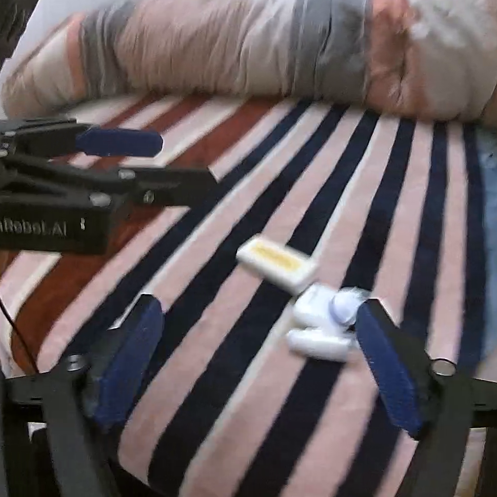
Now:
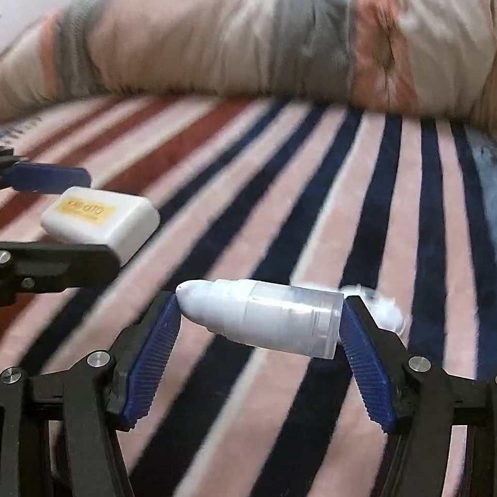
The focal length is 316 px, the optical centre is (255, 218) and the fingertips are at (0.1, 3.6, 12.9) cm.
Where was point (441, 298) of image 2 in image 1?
[429, 300]
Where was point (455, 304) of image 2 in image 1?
[442, 306]
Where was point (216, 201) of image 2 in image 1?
[237, 207]
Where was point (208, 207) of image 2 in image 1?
[230, 213]
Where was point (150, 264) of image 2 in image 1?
[178, 265]
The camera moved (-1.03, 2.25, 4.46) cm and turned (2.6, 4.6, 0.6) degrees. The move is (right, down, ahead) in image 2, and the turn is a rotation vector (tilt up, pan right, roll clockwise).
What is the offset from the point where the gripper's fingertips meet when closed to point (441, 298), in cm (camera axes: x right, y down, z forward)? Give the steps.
Match in image 1: (429, 300)
Lens distortion: large, but it has little effect on this depth
With the camera's turn undone = (429, 300) rotated by (-2.6, -4.6, -0.6) degrees = (400, 310)
Shift in x = 400 - 441 = -41 px
Pixels from centre = 400 - 255 = 145 px
Depth = (focal length * move right - pixels from centre * move ahead) / shift = (316 * (-1.03) - 145 * 4.46) / (-41) = (-325.48 - 646.7) / (-41) = -972.18 / (-41) = 23.7 cm
Right of the camera ≈ 16.3 cm
Down from the camera ≈ 7.0 cm
From the fingertips = (right, down, depth) - fingertips = (16.3, 7.0, 23.7) - (0.1, 3.6, 12.9) = (16.2, 3.4, 10.8) cm
If I closed now, would that point be between the fingertips? no
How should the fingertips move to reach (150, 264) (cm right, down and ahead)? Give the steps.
Match in image 1: (178, 265)
Lens distortion: too large to triangulate
Estimated depth ≈ 27.7 cm
Right of the camera ≈ -9.7 cm
Down from the camera ≈ 4.2 cm
From the fingertips = (right, down, depth) - fingertips = (-9.7, 4.2, 27.7) - (0.1, 3.6, 12.9) = (-9.8, 0.6, 14.8) cm
If I closed now, would that point be between the fingertips? no
